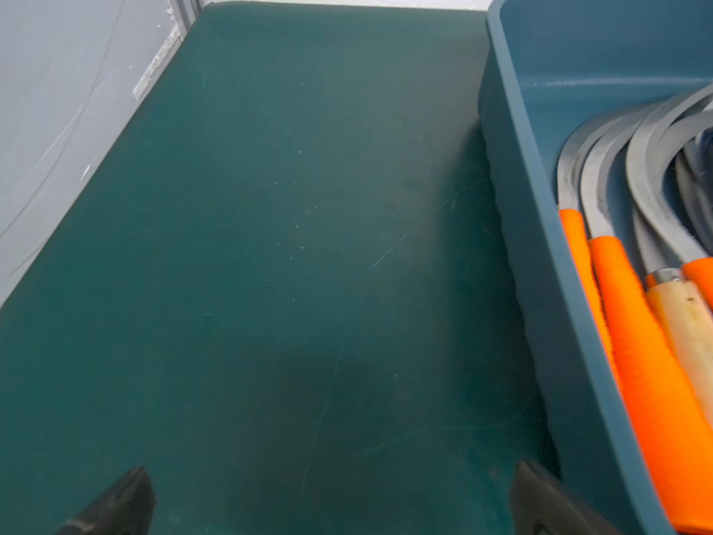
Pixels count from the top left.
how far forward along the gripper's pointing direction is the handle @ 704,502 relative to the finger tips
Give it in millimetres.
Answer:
24 millimetres
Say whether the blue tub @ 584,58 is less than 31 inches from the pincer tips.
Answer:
yes
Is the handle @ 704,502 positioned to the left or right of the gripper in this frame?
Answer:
right
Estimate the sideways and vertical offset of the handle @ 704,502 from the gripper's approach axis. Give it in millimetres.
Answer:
right by 150 millimetres / down by 38 millimetres
